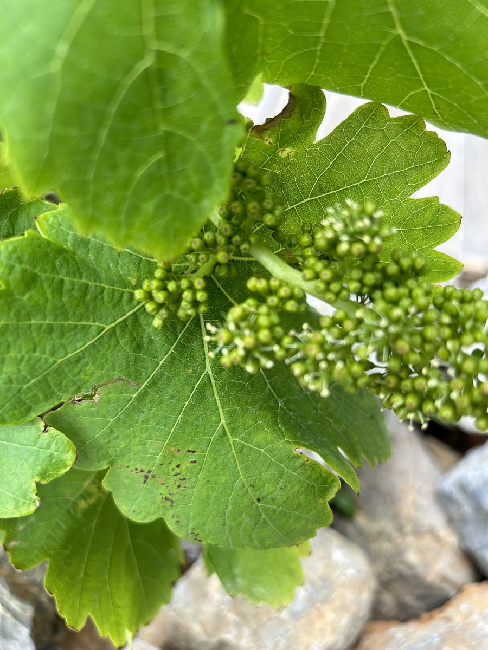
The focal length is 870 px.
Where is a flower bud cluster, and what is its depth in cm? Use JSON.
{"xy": [212, 248], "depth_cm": 19.5}
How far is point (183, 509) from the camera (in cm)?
22.2
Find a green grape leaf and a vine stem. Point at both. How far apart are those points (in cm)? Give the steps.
Green grape leaf: at (358, 171), depth ≈ 21.6 cm
Vine stem: at (290, 274), depth ≈ 18.2 cm
Offset across the image ≈ 3.3 cm
Depth offset = 21.6 − 18.2 = 3.4 cm
Total distance = √(offset across the image² + depth offset²) = √(3.3² + 3.4²) = 4.7 cm
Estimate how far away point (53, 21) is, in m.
0.152
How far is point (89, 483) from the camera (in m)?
0.275
